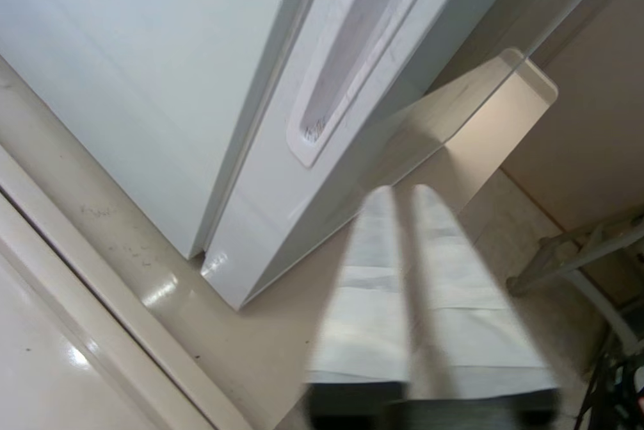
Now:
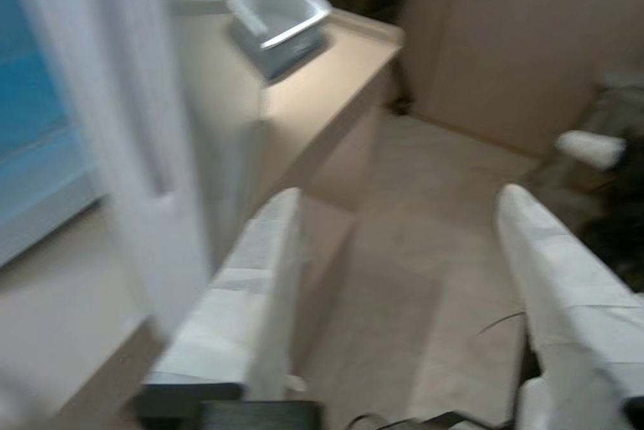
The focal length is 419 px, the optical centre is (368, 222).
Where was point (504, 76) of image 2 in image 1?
[570, 142]
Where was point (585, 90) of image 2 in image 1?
[636, 190]
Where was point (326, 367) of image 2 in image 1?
hidden
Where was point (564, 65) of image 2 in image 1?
[630, 159]
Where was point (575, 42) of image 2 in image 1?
out of view
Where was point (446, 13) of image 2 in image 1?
[549, 59]
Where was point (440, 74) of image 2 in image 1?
hidden
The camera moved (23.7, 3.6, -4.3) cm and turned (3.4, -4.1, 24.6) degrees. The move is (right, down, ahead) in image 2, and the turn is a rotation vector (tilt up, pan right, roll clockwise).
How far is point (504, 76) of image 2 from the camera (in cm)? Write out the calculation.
Same point in image 1: (570, 142)
Lens distortion: small
Corrected for the turn = (570, 142) rotated by (-3.4, 4.1, -24.6) degrees = (556, 80)
Shift in x = 556 - 504 = 52 px
Pixels from centre = 556 - 368 = 188 px
Depth = (focal length * move right - pixels from centre * move ahead) / shift = (419 * 23.7 - 188 * (-4.3)) / 52 = (9930.3 - (-808.4)) / 52 = 10738.7 / 52 = 206.5 cm
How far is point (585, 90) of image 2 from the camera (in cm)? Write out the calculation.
Same point in image 1: (636, 190)
Lens distortion: small
Corrected for the turn = (636, 190) rotated by (-3.4, 4.1, -24.6) degrees = (642, 94)
Shift in x = 642 - 585 = 57 px
Pixels from centre = 642 - 368 = 274 px
Depth = (focal length * move right - pixels from centre * move ahead) / shift = (419 * 23.7 - 274 * (-4.3)) / 57 = (9930.3 - (-1178.2)) / 57 = 11108.5 / 57 = 194.9 cm
